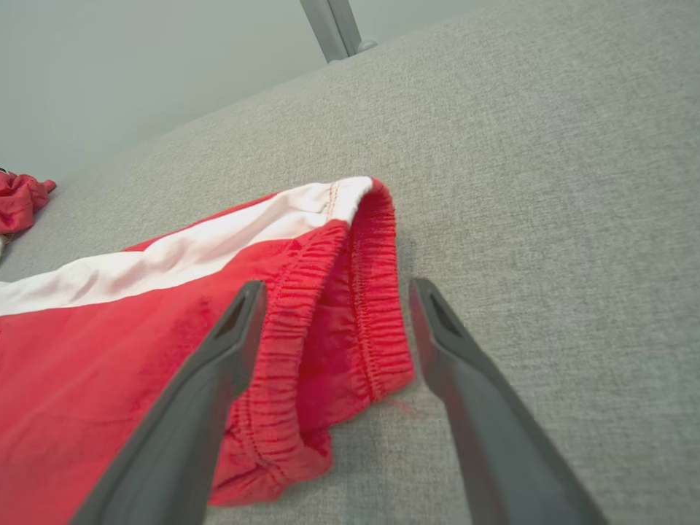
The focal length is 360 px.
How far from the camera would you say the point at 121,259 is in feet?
0.651

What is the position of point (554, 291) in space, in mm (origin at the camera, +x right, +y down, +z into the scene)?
(73, 10, 133)

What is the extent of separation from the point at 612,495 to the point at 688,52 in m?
0.203

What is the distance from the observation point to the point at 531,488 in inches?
2.27

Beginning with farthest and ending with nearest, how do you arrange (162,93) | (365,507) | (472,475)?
(162,93), (365,507), (472,475)

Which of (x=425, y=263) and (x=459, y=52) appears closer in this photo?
(x=425, y=263)

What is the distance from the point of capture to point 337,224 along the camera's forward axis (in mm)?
133

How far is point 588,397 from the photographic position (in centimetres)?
11.4

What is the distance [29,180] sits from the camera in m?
0.385

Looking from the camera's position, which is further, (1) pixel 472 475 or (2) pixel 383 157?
(2) pixel 383 157

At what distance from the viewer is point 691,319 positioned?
0.115 metres

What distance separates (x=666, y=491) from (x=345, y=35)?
653 mm

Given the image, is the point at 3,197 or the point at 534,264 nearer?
the point at 534,264

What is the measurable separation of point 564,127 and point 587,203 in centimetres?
4.7

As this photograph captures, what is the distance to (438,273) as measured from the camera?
0.152 metres

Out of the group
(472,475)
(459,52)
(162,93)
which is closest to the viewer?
(472,475)

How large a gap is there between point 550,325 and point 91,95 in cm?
85.2

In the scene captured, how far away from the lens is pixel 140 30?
561 mm

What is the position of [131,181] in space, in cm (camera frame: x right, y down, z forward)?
(-20.6, -7.6, 32.3)

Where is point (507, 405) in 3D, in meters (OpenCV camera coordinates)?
(0.029, 0.026, 0.069)

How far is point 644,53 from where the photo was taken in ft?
0.600

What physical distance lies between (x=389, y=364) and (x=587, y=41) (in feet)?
0.691

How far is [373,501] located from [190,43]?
27.60 inches
